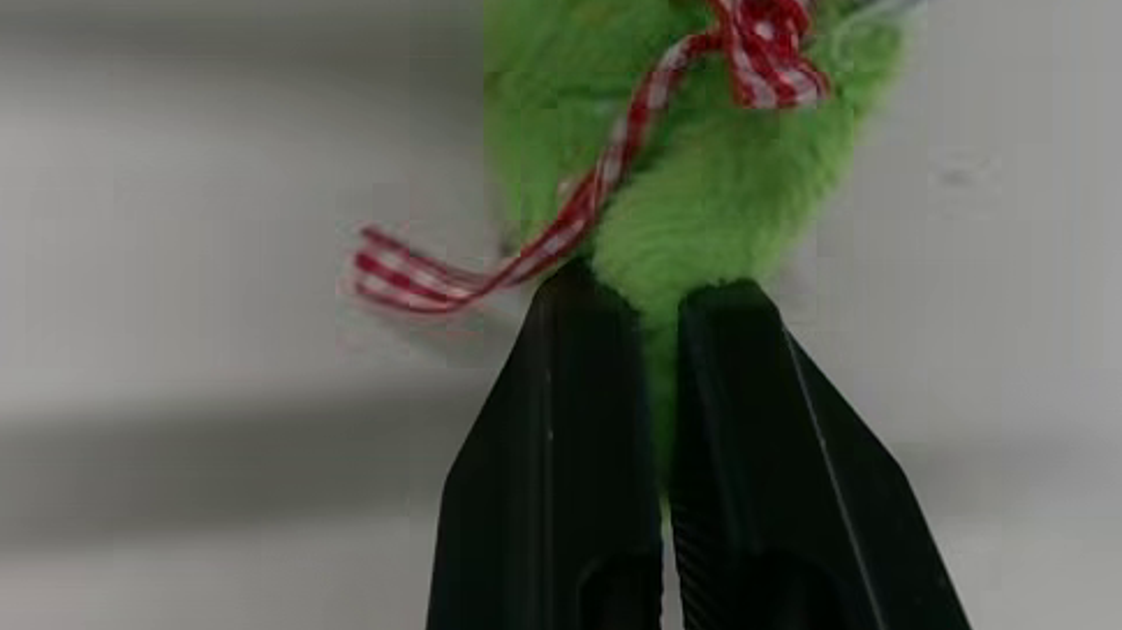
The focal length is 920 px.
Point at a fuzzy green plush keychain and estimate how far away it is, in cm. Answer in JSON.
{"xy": [678, 84], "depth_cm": 8.8}
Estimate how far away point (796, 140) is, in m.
0.09
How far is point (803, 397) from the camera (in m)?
0.07
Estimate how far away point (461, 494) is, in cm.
6.6
